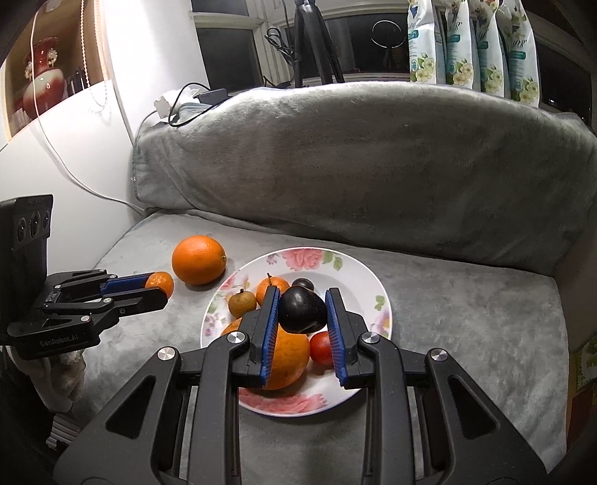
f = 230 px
the depth at the large orange at (199, 259)? I need it in inches. Leave out the unit. 10.3
What's the spatial distance between the plate at (358, 276) and the dark plum-like fruit at (302, 309)? I need it in inches. Leave out the unit. 5.2
Distance between the small orange fruit at (161, 283) and the large orange at (199, 259) please
I need it in inches. Leave out the unit. 4.1
the depth at the small orange fruit at (161, 283)? I need it in inches. Leave out the unit. 6.2
What's the depth to the big orange at (285, 358)? I need it in inches. Leave out the unit. 5.5
how far is it the big orange at (285, 358) to pixel (189, 102)
I need it in inches. Leave out the unit. 16.1
What depth would a depth sensor at the camera report for the dark plum-like fruit at (302, 309)? I need it in inches. Leave out the unit. 4.2
How much farther from the camera is pixel (189, 102) than the plate at (358, 276)? I need it in inches. Leave out the unit. 3.9
